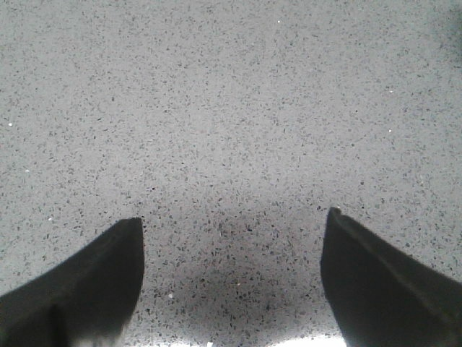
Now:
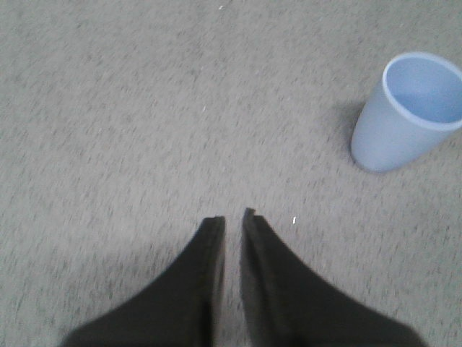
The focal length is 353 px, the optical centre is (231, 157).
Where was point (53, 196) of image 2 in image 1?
[130, 81]
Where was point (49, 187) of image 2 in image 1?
[126, 72]
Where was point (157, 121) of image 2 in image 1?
[240, 12]
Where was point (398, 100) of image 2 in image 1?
out of view
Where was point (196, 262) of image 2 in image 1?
on the gripper
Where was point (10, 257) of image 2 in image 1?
[88, 135]
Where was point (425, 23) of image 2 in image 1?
out of view
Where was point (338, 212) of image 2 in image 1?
[445, 127]
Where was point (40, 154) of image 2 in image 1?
[118, 38]
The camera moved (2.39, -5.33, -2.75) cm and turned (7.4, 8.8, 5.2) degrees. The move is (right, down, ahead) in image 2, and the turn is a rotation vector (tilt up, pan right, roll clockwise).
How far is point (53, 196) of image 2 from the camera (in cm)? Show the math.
Match in image 1: (130, 81)
Lens distortion: small
With the camera's turn undone = (130, 81) rotated by (-7.4, -8.8, -5.2) degrees = (66, 137)
Shift in y = 137 − 196 = -59 px
Pixels from centre = 137 − 157 = -20 px
Depth = (focal length × move down − pixels from centre × move ahead) ÷ shift = (353 × (-5.33) − (-20) × (-2.75)) ÷ (-59) = (-1881.49 − 55) ÷ (-59) = -1936.49 ÷ (-59) = 32.8 cm
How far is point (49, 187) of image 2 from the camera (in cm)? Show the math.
Match in image 1: (126, 72)
Lens distortion: small
With the camera's turn undone = (126, 72) rotated by (-7.4, -8.8, -5.2) degrees = (61, 128)
Shift in y = 128 − 187 = -59 px
Pixels from centre = 128 − 157 = -29 px
Depth = (focal length × move down − pixels from centre × move ahead) ÷ shift = (353 × (-5.33) − (-29) × (-2.75)) ÷ (-59) = (-1881.49 − 79.75) ÷ (-59) = -1961.24 ÷ (-59) = 33.2 cm
